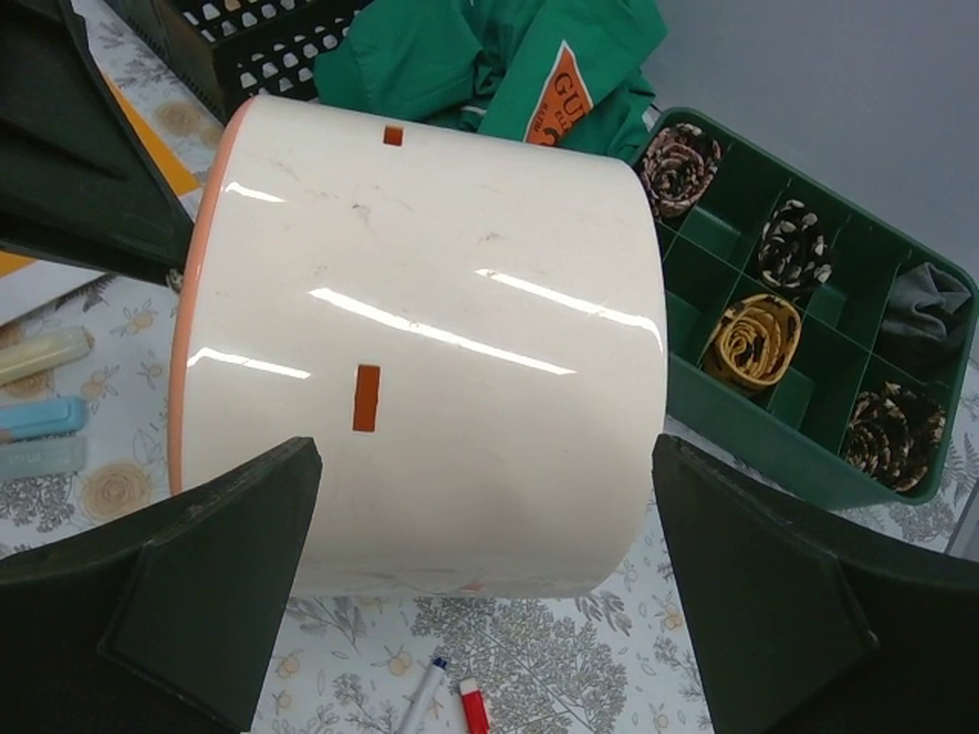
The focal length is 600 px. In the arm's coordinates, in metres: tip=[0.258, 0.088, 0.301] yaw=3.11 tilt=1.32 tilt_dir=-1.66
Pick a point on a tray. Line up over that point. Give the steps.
Tray: at (787, 431)
Where the gripper would land: (450, 510)
Gap right in the image: about 0.247 m
Gap up in the image: about 0.093 m
Image right, in the arm's axes = (cos(yaw), sin(yaw)) = (cos(3.11), sin(3.11)) = (-1.000, 0.032)
Image up, in the arm's axes = (-sin(yaw), cos(yaw)) = (-0.032, -1.000)
Move = gap right * image right + gap up * image up = 0.247 * (-1.000, 0.032) + 0.093 * (-0.032, -1.000) = (-0.250, -0.085) m
New position = tip + move = (0.258, 0.088) + (-0.250, -0.085) = (0.008, 0.003) m
Length of the move = sqrt((-0.250)^2 + (-0.085)^2) = 0.264 m
Lined up before the move (within 0.02 m)? 0.264 >= 0.02, so no
